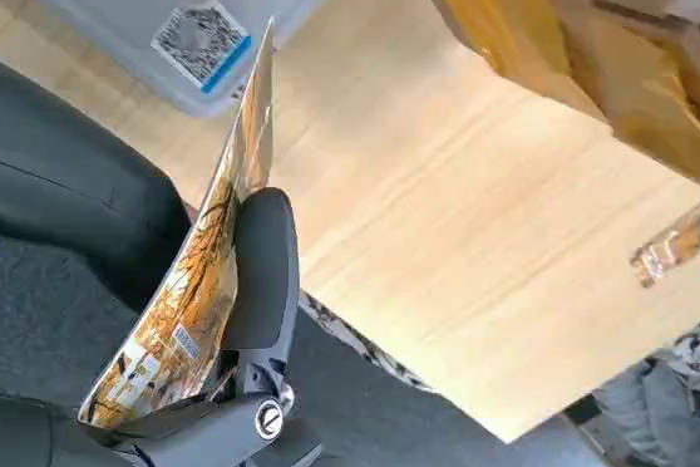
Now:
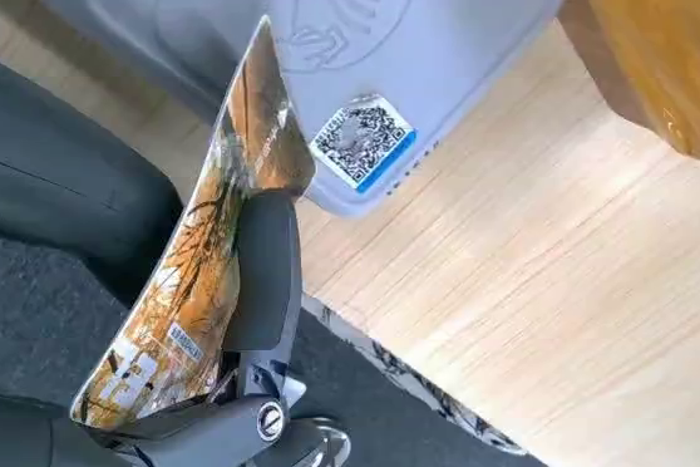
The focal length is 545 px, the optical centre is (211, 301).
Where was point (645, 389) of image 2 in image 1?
[515, 315]
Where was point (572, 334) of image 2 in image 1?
[443, 257]
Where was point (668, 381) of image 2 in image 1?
[535, 307]
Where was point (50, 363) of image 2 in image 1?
out of view
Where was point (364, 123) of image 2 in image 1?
[201, 24]
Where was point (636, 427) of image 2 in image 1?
[511, 351]
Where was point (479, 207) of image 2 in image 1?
[342, 126]
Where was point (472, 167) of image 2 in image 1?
[331, 85]
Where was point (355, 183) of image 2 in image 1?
[200, 83]
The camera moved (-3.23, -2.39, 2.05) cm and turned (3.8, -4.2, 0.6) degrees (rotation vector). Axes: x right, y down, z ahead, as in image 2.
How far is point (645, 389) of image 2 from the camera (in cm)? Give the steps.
In image 1: (515, 315)
Lens distortion: small
With the camera's turn undone = (515, 315) rotated by (-3.8, 4.2, -0.6) degrees = (571, 349)
Disparity in x = 571 - 645 = -74 px
Pixels from centre = 571 - 211 = 360 px
Depth = (focal length * move right - pixels from centre * move ahead) / disparity = (545 * (-3.23) - 360 * 2.05) / (-74) = (-1760.35 - 738) / (-74) = -2498.35 / (-74) = 33.8 cm
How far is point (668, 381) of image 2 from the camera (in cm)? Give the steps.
In image 1: (535, 307)
Lens distortion: small
With the camera's turn undone = (535, 307) rotated by (-3.8, 4.2, -0.6) degrees = (593, 341)
Disparity in x = 593 - 668 = -75 px
Pixels from centre = 593 - 211 = 382 px
Depth = (focal length * move right - pixels from centre * move ahead) / disparity = (545 * (-3.23) - 382 * 2.05) / (-75) = (-1760.35 - 783.1) / (-75) = -2543.45 / (-75) = 33.9 cm
